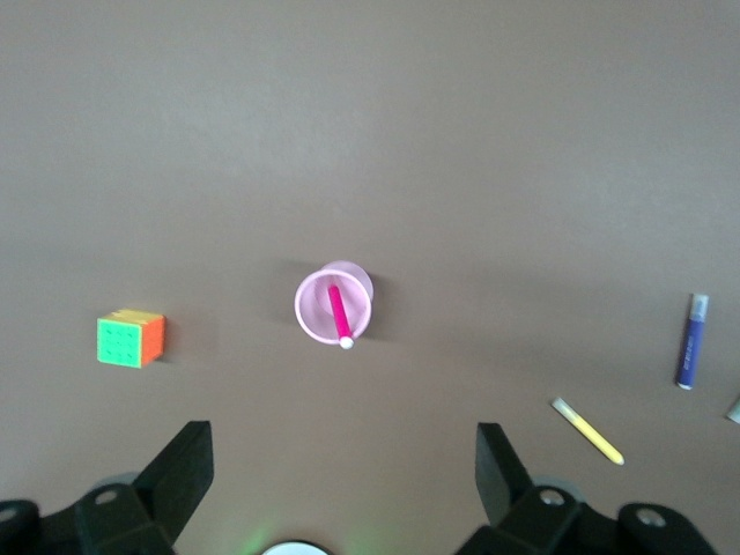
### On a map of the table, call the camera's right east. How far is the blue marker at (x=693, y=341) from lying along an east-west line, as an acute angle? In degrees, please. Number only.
85

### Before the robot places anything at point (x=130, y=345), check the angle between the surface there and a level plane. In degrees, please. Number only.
1

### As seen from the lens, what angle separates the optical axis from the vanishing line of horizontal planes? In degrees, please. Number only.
79

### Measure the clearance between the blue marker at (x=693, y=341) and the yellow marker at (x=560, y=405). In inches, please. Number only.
4.9

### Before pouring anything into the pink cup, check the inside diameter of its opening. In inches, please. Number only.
3.3

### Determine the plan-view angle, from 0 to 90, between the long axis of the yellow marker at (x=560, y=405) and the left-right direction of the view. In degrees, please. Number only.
43

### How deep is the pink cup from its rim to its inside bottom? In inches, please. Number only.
3.6

